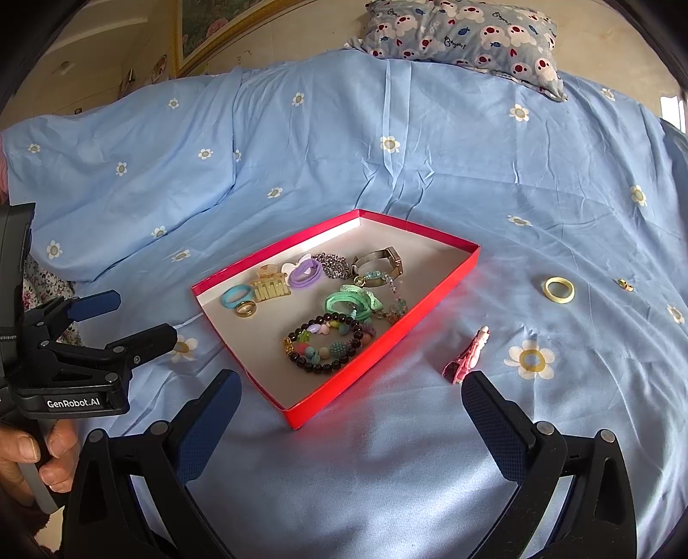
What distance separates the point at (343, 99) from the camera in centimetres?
About 53.4 cm from the camera.

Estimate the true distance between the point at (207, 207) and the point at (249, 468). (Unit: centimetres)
I get 78.6 cm.

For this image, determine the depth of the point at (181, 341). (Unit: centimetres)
That's 23.7 cm.

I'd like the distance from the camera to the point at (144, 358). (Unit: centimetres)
Roughly 11.6 cm from the viewpoint.

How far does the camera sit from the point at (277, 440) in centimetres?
Approximately 14.9 cm.

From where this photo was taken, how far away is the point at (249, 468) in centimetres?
The camera is 13.0 cm from the point at (249, 468).

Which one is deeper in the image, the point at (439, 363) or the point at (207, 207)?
The point at (207, 207), by depth.

